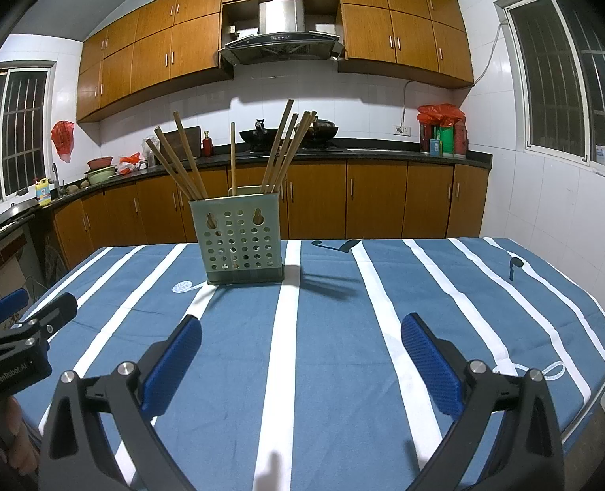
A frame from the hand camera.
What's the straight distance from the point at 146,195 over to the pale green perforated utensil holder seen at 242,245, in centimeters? roughly 155.9 cm
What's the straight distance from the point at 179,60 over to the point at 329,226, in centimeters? roughly 170.0 cm
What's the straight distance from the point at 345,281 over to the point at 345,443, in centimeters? roughly 25.7 cm
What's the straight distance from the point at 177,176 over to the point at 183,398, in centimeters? roughly 26.9 cm
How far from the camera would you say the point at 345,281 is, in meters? The point at 345,281 sits about 0.378 m away.
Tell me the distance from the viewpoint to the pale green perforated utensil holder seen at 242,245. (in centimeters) Somewhere near 35.3 cm.
